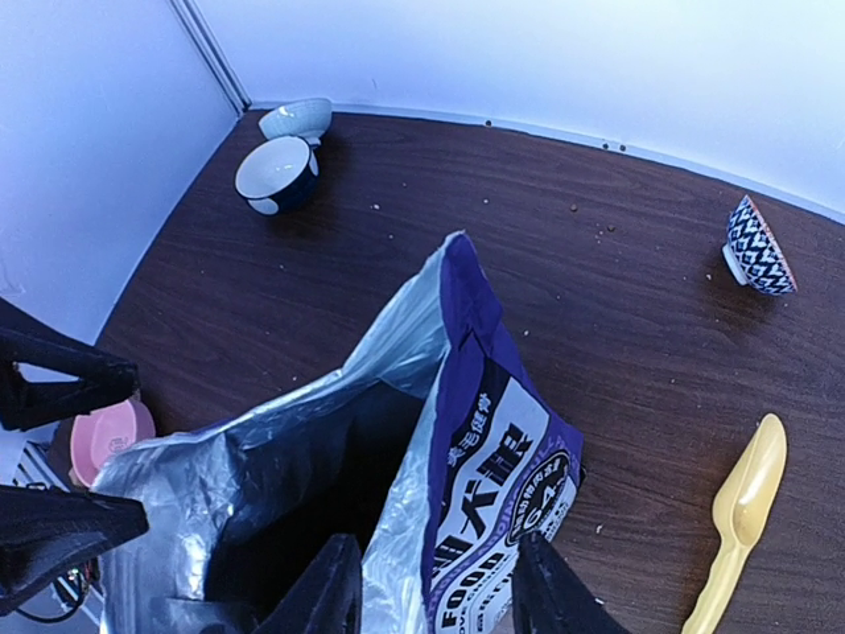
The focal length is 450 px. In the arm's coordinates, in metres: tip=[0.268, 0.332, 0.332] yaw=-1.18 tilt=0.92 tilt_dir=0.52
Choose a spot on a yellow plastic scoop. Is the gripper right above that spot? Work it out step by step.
Yellow plastic scoop: pixel (743, 501)
Spot straight below the gripper: (497, 540)
Error right in the image ≈ 0.224 m
Error up in the image ≈ 0.002 m
Image right, in the arm's axes = (cos(yaw), sin(yaw)) = (cos(-1.18), sin(-1.18)) = (0.381, -0.925)
Image up, in the arm's axes = (-sin(yaw), cos(yaw)) = (0.925, 0.381)
Move = error right × image right + error up × image up = 0.224 × (0.381, -0.925) + 0.002 × (0.925, 0.381) = (0.087, -0.206) m
New position = tip + move = (0.268, 0.332) + (0.087, -0.206) = (0.355, 0.126) m
Length of the move = √(0.087² + (-0.206)²) = 0.224 m
Lined up (within 0.02 m)? 0.224 ≥ 0.02, so no
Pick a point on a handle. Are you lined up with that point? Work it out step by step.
Handle: pixel (726, 568)
Spot straight below the gripper: (497, 540)
Error right in the image ≈ 0.202 m
Error up in the image ≈ -0.055 m
Image right, in the arm's axes = (cos(yaw), sin(yaw)) = (cos(-1.18), sin(-1.18)) = (0.381, -0.925)
Image up, in the arm's axes = (-sin(yaw), cos(yaw)) = (0.925, 0.381)
Move = error right × image right + error up × image up = 0.202 × (0.381, -0.925) + (-0.055) × (0.925, 0.381) = (0.026, -0.208) m
New position = tip + move = (0.268, 0.332) + (0.026, -0.208) = (0.294, 0.124) m
Length of the move = √(0.026² + (-0.208)²) = 0.210 m
Lined up (within 0.02 m)? 0.210 ≥ 0.02, so no
